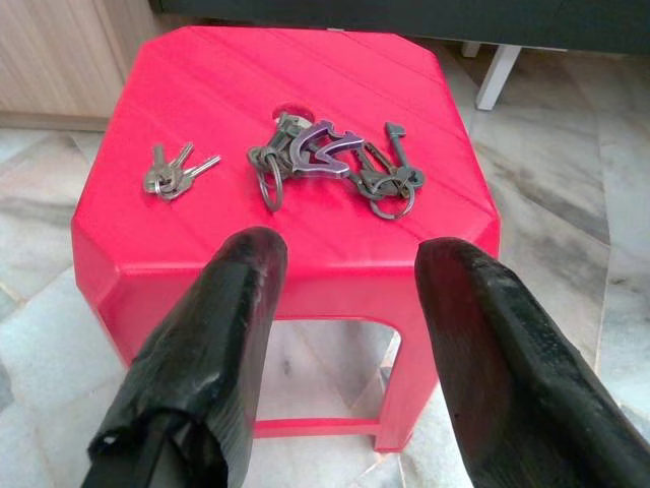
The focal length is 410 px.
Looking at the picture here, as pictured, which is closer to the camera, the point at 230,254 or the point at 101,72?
the point at 230,254

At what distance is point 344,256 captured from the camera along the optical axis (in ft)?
0.777

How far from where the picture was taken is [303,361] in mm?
653

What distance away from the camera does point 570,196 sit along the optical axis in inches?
36.00

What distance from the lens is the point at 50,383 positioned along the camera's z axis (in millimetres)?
610

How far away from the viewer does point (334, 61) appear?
349 millimetres

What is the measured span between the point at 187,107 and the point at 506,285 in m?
0.289

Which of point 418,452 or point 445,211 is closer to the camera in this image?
point 445,211

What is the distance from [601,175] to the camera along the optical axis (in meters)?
0.964

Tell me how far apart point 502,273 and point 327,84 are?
286 millimetres

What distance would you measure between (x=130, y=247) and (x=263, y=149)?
0.318ft

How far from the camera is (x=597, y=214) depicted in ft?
2.919

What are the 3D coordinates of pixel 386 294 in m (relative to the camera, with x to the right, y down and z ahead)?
(0.038, 0.034, 0.247)

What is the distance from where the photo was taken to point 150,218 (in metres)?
0.246

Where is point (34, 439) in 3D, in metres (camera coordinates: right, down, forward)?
(-0.404, 0.279, 0.566)

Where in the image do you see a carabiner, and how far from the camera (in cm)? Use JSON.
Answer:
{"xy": [327, 159], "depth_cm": 25.8}

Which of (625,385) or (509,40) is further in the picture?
(509,40)

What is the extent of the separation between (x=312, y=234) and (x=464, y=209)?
10.0 centimetres
